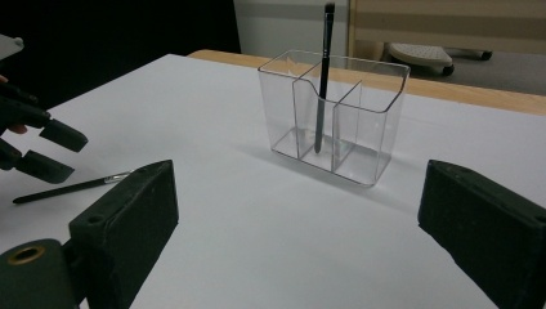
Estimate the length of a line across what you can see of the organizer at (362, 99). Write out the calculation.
True size ~ 11.2 cm
Edge pixels: (314, 165), (336, 56)
Apparent size = sqrt((336 - 314)**2 + (165 - 56)**2) = 111 px
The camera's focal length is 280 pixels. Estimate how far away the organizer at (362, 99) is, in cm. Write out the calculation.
Depth = focal length * true size / apparent size = 280 * 11.2 / 111 = 28.3 cm
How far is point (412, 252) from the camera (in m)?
0.215
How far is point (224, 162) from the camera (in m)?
0.327
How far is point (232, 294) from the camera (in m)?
0.206
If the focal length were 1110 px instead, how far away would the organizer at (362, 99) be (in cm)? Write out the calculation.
Depth = focal length * true size / apparent size = 1110 * 11.2 / 111 = 112.0 cm
